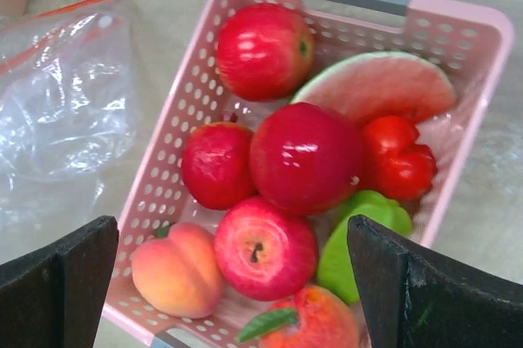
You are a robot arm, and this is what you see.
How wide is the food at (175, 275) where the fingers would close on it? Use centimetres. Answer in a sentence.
The breadth of the food at (175, 275) is about 6.6 cm.
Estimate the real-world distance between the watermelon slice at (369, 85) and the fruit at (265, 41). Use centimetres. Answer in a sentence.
The watermelon slice at (369, 85) and the fruit at (265, 41) sit about 8.3 cm from each other.
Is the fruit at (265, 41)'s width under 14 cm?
Yes.
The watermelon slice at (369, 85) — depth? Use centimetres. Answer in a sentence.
Along the camera's viewing axis, the watermelon slice at (369, 85) is 28.4 cm out.
